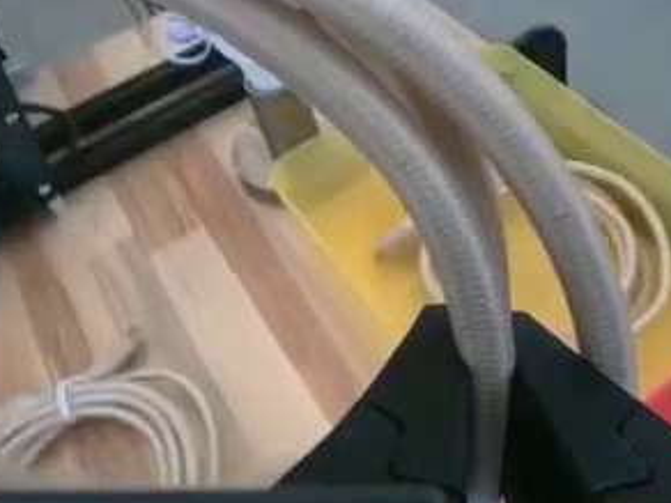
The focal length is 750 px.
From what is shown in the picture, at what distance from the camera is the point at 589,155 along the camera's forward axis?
46.1cm

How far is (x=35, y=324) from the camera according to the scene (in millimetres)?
525

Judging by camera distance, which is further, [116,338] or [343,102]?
[116,338]

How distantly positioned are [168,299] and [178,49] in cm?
24.7

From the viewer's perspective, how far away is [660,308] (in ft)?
1.298

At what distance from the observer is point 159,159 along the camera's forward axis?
60.1 cm

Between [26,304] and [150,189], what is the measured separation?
0.118m

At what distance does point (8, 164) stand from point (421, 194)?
0.558 m

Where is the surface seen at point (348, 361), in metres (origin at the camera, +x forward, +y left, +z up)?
(0.448, -0.009, -0.064)

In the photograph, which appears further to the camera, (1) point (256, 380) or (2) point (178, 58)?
(2) point (178, 58)

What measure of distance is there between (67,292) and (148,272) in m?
0.057

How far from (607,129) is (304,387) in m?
0.235

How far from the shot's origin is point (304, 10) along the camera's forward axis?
76mm

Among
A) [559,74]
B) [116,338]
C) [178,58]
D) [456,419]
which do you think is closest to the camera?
[456,419]

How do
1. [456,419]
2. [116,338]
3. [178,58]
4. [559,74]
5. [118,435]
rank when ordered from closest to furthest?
[456,419]
[118,435]
[116,338]
[559,74]
[178,58]

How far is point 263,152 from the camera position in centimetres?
56.8

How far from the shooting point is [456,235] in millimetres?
83

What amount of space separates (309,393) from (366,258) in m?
0.097

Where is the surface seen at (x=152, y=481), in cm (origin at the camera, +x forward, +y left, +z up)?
(43.2, 9.9, -12.6)

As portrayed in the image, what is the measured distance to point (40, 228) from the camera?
584mm

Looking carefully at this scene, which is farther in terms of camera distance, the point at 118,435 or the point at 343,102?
the point at 118,435

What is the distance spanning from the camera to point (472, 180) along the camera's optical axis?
85mm

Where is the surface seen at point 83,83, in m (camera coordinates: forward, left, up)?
(0.671, 0.216, 0.146)
